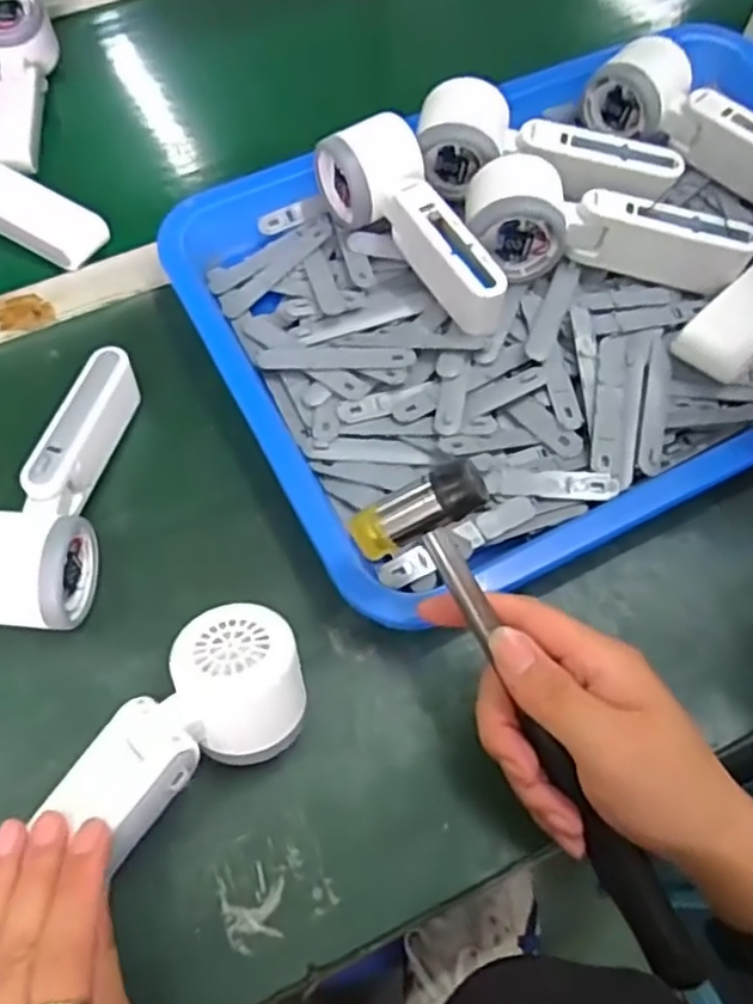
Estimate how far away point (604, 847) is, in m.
0.324
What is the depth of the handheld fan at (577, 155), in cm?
48.2
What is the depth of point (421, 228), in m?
0.441
